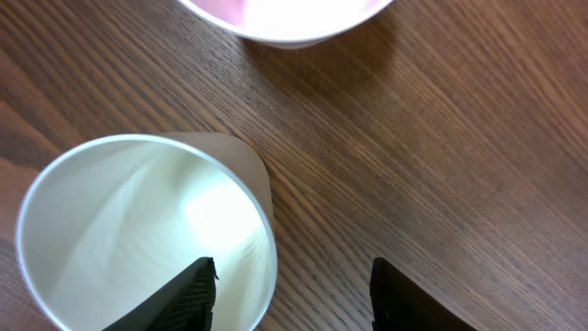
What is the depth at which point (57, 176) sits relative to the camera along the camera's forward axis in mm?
90

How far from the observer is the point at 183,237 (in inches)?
6.16

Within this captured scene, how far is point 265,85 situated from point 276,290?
122mm

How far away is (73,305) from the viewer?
0.316 ft

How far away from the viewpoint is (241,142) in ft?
0.516

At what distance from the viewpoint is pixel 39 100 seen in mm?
160

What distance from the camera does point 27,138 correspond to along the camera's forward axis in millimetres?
165

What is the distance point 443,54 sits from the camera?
0.492 feet

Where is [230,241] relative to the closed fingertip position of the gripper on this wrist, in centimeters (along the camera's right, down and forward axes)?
(-3.3, 0.6, 6.3)

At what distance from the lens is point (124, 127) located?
16.3cm

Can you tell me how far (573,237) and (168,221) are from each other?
0.228 meters

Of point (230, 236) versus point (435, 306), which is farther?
point (230, 236)

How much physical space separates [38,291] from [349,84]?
0.148 meters

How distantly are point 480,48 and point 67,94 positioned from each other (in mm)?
217

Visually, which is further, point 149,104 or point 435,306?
point 149,104

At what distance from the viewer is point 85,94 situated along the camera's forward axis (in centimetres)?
15.9

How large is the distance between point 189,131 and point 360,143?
93 mm

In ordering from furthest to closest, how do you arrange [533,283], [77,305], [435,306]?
[533,283] → [77,305] → [435,306]

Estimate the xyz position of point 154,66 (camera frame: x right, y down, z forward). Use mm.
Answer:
(-73, -52, 155)

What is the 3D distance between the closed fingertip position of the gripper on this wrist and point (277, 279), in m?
0.094

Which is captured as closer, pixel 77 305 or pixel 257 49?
pixel 77 305

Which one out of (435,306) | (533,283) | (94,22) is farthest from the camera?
(533,283)

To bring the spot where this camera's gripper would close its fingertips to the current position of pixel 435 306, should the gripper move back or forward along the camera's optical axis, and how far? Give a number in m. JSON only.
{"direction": "back", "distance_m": 0.031}

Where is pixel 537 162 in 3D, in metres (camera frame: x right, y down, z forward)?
(0.133, -0.002, 0.162)

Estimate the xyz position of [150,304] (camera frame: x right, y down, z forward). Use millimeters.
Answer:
(-31, 30, 64)

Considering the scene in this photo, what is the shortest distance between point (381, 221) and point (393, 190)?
19mm

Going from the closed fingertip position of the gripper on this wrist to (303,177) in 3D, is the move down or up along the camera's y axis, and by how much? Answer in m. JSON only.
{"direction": "up", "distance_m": 0.027}
